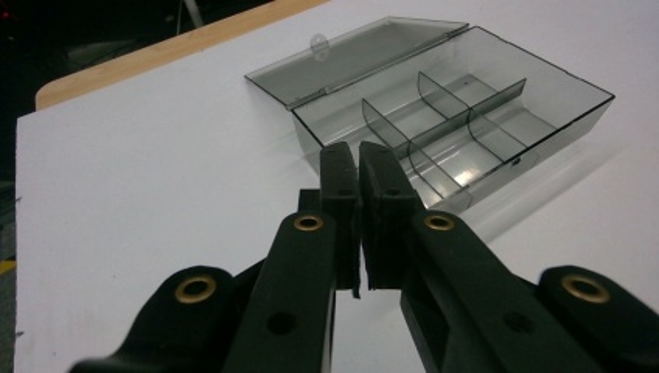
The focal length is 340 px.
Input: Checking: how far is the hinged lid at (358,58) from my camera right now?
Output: The depth is 14 inches.
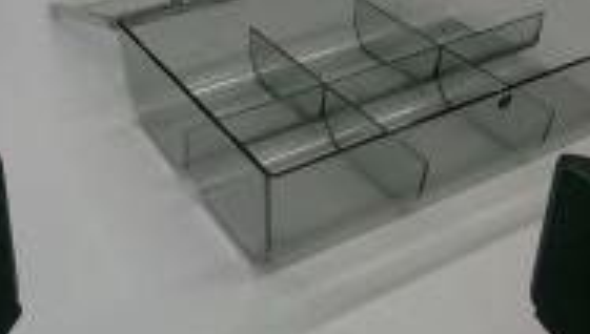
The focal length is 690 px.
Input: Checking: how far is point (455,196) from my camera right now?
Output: The depth is 10 inches.
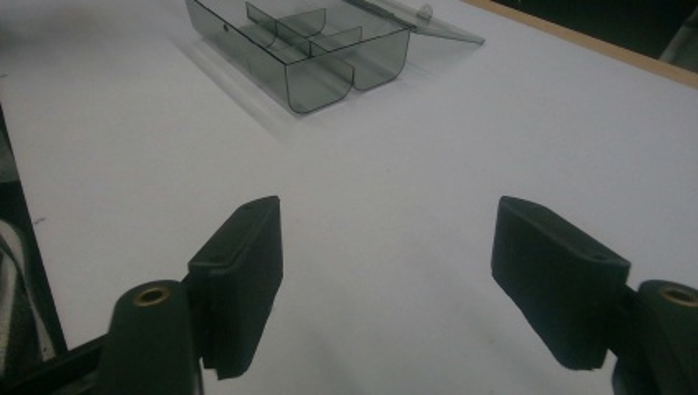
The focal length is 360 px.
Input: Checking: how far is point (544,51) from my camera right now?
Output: The depth is 15 inches.
